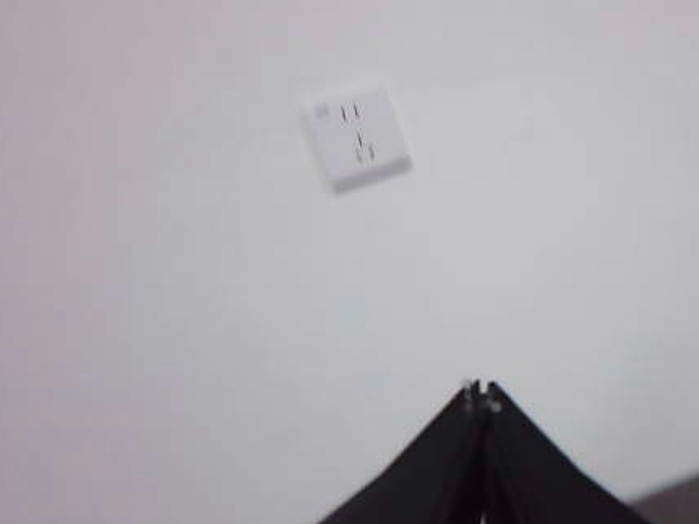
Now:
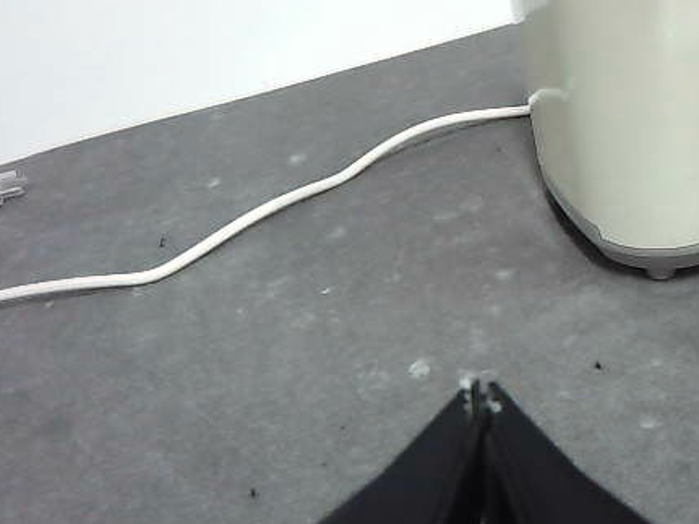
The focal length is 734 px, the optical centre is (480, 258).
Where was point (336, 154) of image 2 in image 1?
out of view
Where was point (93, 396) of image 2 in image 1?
out of view
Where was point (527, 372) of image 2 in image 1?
out of view
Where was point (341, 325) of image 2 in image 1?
out of view
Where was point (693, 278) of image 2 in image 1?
out of view
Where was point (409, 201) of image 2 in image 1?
out of view
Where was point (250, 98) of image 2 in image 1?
out of view
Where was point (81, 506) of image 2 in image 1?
out of view
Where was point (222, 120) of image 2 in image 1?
out of view
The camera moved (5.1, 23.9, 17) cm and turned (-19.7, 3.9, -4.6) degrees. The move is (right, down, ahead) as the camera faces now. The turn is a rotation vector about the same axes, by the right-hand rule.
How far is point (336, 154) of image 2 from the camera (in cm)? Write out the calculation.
Match in image 1: out of view, so can't triangulate
Estimated depth ≈ 56.0 cm
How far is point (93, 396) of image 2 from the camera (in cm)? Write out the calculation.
Match in image 1: out of view, so can't triangulate
Estimated depth ≈ 36.4 cm
